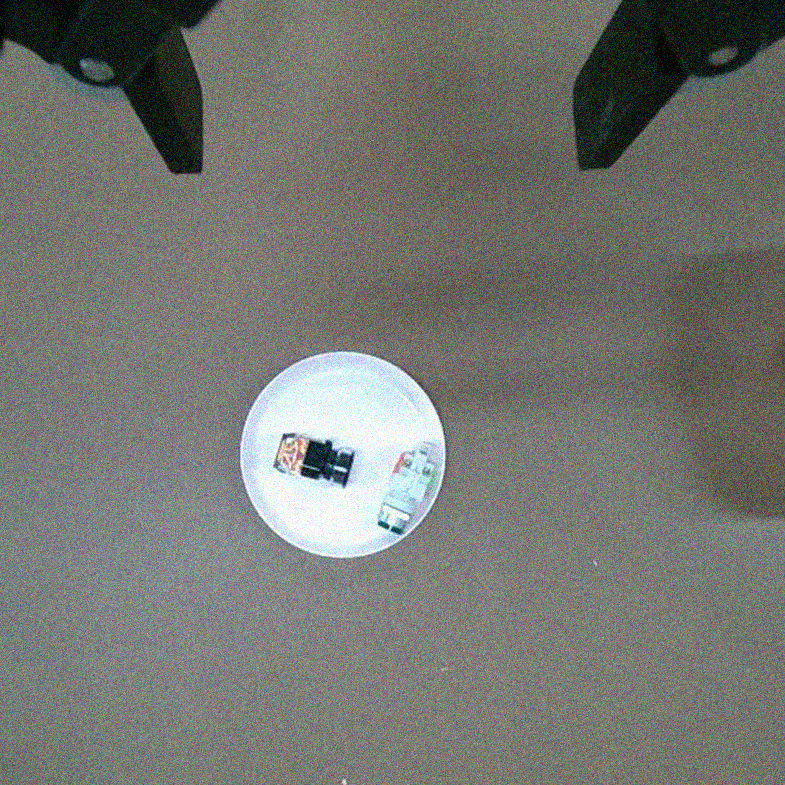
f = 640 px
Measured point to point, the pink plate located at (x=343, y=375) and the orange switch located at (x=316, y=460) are 8.7 centimeters apart.
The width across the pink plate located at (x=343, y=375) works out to 18.5 centimeters.
